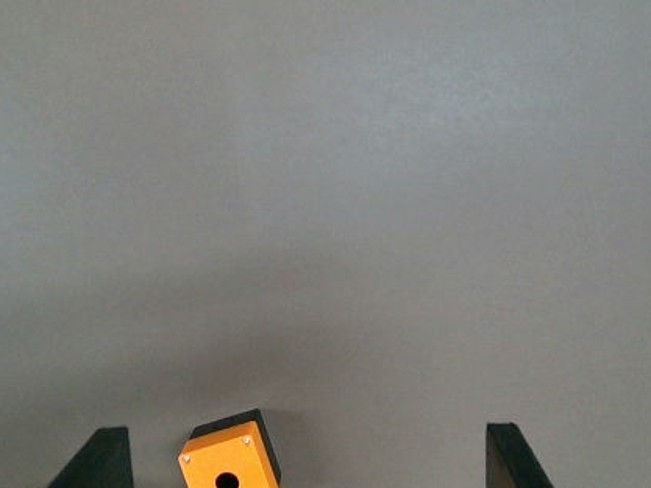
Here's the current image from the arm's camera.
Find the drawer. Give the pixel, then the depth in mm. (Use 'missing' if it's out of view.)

missing

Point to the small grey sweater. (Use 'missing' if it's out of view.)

missing

In this picture, how far from the camera is the orange box? (Use 'missing' if it's out of view.)

582 millimeters

